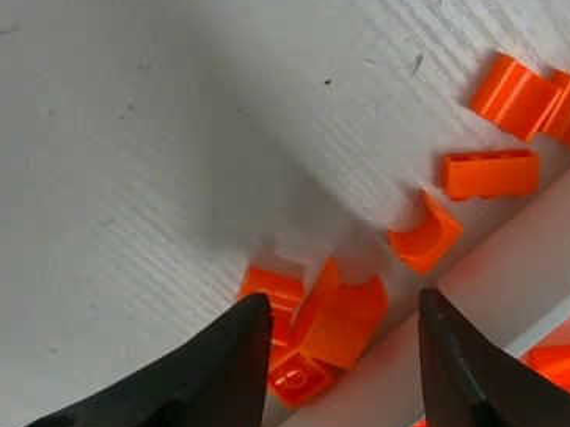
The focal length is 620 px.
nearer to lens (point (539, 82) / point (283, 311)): Point (539, 82).
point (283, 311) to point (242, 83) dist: 6.0 centimetres.
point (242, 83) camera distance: 14.9 centimetres.
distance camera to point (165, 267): 16.6 centimetres.
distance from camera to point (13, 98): 14.9 centimetres.
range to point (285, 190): 15.9 centimetres.
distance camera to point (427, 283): 16.8 centimetres.
